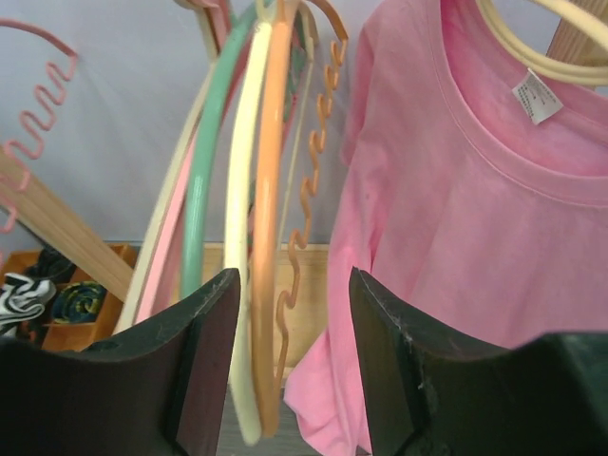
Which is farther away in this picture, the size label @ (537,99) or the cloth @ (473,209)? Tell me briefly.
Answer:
the cloth
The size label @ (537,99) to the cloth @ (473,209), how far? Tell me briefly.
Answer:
Around 9 centimeters, point to point.
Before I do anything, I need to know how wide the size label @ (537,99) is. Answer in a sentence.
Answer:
That'd be about 2 centimeters.
